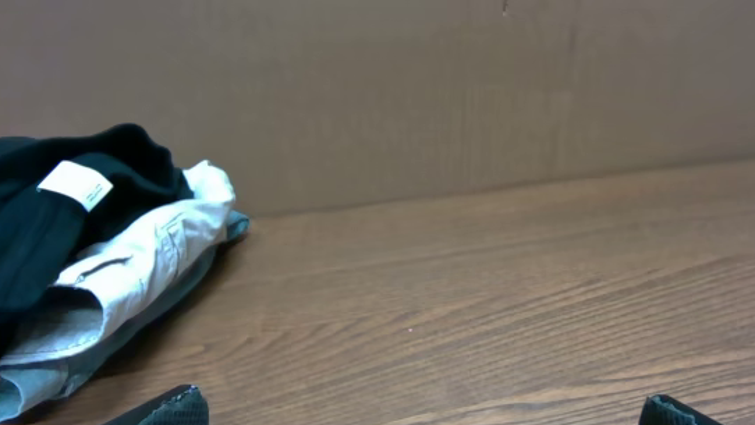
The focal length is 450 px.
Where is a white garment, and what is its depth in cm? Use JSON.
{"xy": [126, 269], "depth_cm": 30.8}
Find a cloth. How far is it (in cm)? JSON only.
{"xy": [36, 223], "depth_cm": 27.8}
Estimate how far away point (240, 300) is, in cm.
43.7
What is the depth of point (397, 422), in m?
0.307
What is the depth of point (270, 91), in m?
0.523
